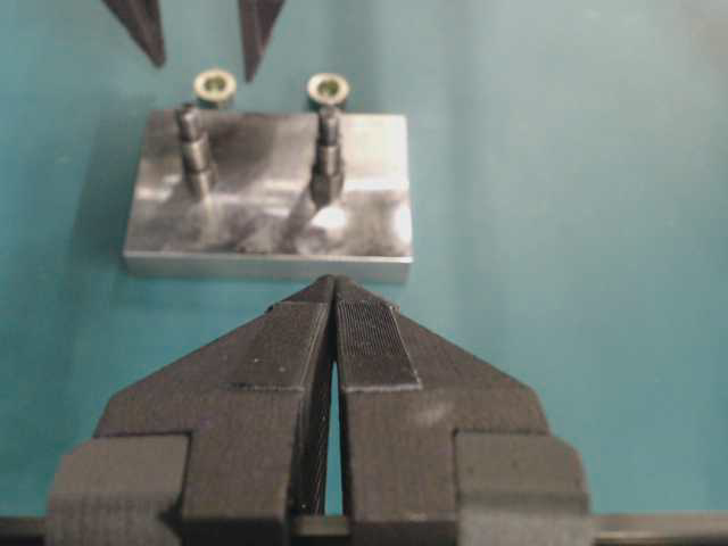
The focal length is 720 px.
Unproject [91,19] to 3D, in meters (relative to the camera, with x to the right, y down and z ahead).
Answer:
(-0.183, -0.175, 0.507)

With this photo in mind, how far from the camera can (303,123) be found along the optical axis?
1.405ft

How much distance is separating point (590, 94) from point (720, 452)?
24.6 cm

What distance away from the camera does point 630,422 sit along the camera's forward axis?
0.362 metres

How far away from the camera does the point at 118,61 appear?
0.486 m

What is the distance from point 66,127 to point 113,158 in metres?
0.042

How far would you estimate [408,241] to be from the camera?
386 millimetres

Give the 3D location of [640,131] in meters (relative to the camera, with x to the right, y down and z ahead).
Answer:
(0.188, -0.089, 0.469)

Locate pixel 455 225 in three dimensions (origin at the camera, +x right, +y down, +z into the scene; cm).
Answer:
(6.1, -2.5, 42.3)

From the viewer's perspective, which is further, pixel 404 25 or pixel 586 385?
pixel 404 25

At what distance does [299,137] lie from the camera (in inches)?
16.65

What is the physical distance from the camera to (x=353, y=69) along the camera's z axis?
490 millimetres

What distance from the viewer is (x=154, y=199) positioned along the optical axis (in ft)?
1.298

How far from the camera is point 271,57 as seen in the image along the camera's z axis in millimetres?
493

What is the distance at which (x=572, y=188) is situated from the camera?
0.442m

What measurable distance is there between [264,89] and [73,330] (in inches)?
7.89

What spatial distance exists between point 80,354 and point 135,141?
0.146 m

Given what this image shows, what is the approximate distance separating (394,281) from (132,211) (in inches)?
5.79

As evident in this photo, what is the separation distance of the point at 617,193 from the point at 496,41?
147 mm
